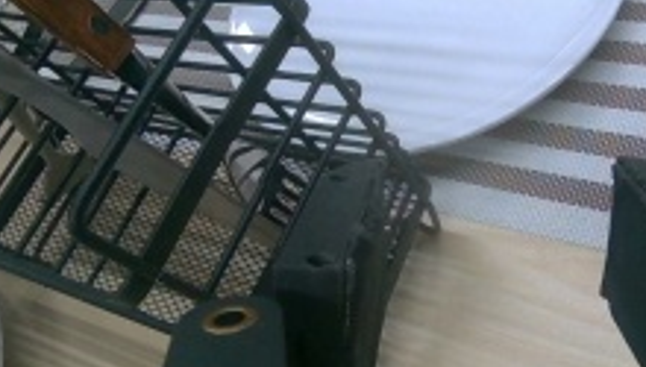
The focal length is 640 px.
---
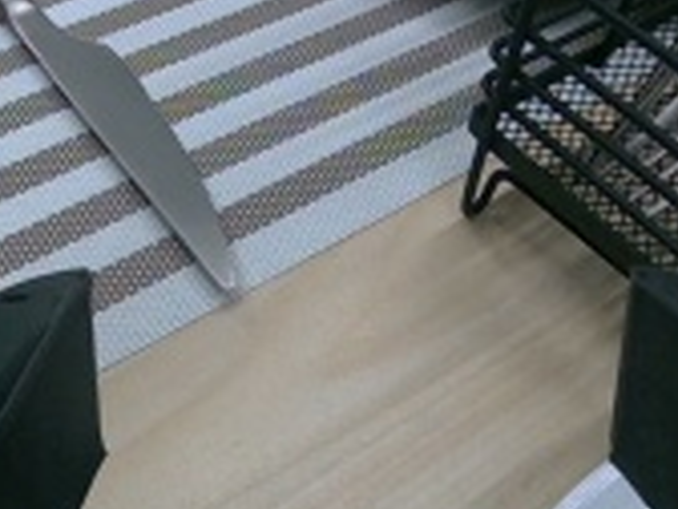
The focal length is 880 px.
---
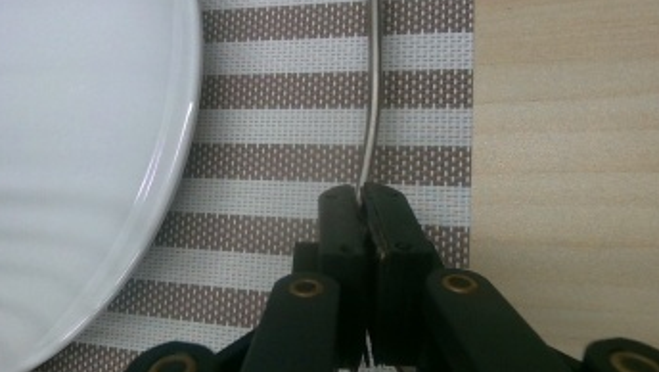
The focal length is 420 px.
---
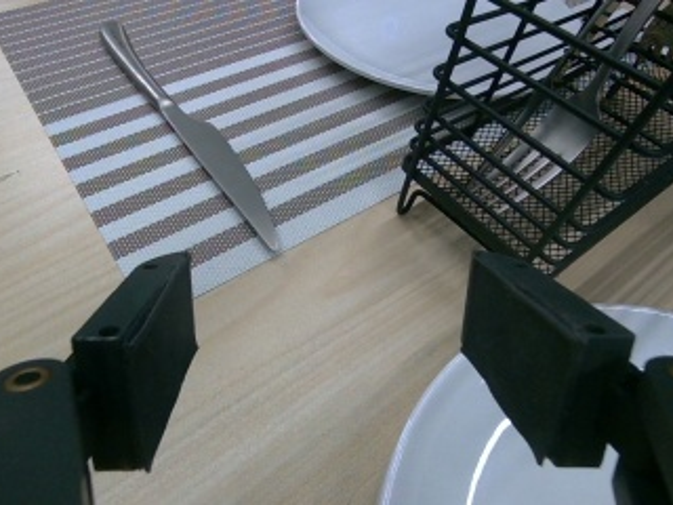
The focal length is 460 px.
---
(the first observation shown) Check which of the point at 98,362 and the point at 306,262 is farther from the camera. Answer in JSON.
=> {"result": "point at 98,362"}
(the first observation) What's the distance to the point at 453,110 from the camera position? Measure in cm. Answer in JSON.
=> {"result_cm": 26.4}
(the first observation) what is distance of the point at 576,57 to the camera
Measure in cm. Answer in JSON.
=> {"result_cm": 23.5}
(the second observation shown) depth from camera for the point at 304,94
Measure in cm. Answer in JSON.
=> {"result_cm": 25.9}
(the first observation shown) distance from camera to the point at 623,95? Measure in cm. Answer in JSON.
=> {"result_cm": 23.9}
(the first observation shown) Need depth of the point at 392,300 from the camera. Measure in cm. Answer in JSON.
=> {"result_cm": 24.5}
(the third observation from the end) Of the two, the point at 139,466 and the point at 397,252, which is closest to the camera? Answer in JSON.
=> {"result": "point at 139,466"}
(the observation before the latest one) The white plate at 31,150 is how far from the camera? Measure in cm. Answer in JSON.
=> {"result_cm": 14.2}
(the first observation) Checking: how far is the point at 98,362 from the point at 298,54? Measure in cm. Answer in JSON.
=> {"result_cm": 16.6}
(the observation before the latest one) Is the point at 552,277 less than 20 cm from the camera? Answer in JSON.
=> {"result": true}
